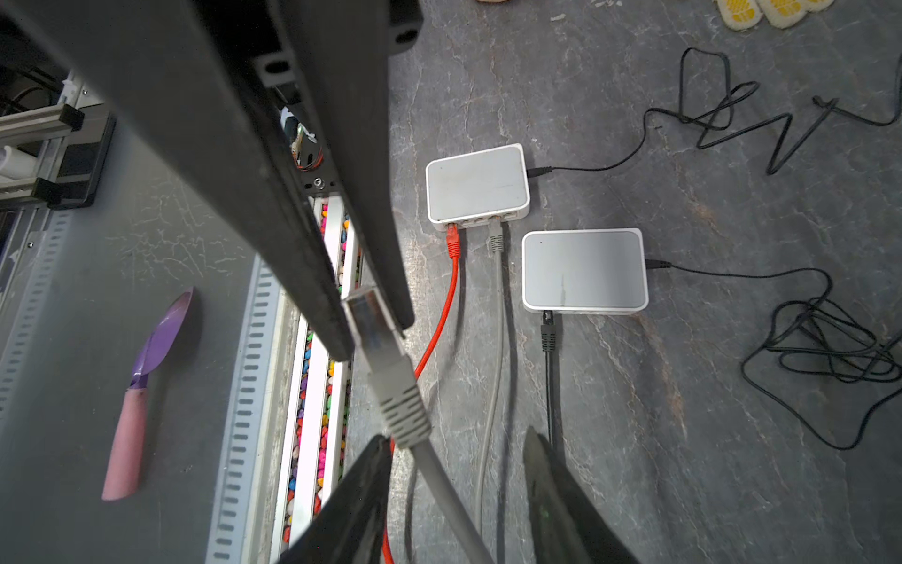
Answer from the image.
In the image, should the red-cabled switch at <476, 186> move up or down to reach the black plug at <548, 332>? down
Is the matching switch at <583, 268> skinnier than 4 cm? No
camera frame: the location of the black plug at <548, 332> relative to the red plug at <453, 242>, as left/right, up/down, forward/back distances? Use cm. Positive means left and down and forward. -8, 8, -4
Can you confirm whether the red-cabled switch at <476, 186> is wider than 10 cm? No
